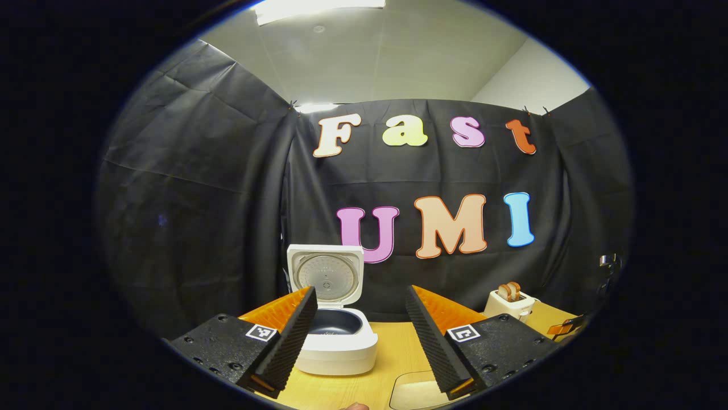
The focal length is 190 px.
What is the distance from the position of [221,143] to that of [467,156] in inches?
40.81

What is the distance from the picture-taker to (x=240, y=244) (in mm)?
582

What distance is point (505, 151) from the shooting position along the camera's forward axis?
2.164 feet

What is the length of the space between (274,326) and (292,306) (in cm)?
3.2

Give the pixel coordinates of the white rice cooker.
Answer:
(336, 336)

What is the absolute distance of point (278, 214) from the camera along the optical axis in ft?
2.700

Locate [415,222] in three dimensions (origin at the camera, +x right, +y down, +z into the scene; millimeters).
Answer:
(223, 68, 749)

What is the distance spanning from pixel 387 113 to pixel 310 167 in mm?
558

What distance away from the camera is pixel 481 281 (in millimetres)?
633

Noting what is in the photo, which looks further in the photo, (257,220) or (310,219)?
(310,219)

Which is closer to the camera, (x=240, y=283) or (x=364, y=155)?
(x=240, y=283)

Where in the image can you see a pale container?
(418,393)

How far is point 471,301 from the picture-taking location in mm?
628

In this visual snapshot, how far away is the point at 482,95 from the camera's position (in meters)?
1.236

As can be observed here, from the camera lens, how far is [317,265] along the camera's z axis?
0.505 meters

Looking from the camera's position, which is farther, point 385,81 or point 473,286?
point 385,81

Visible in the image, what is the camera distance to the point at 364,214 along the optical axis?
0.824 m

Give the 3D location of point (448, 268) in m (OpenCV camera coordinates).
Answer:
(0.368, 0.291, 0.685)

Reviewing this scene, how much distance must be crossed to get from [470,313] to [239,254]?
736 millimetres
